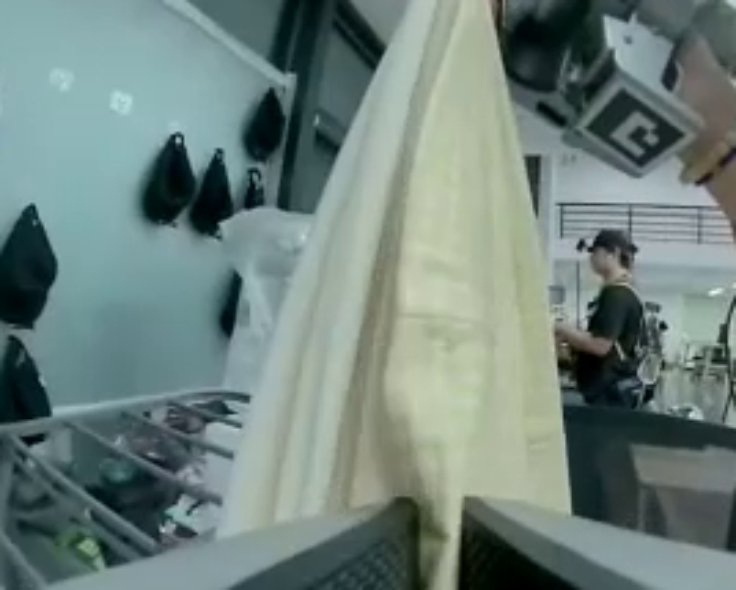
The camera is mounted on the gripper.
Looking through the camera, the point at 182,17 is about 1.16 meters away.
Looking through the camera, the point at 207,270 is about 1.37 meters away.
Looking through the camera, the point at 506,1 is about 0.21 meters away.
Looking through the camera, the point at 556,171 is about 6.58 meters away.
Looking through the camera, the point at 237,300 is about 1.49 meters away.
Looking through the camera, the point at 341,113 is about 2.10 meters away.
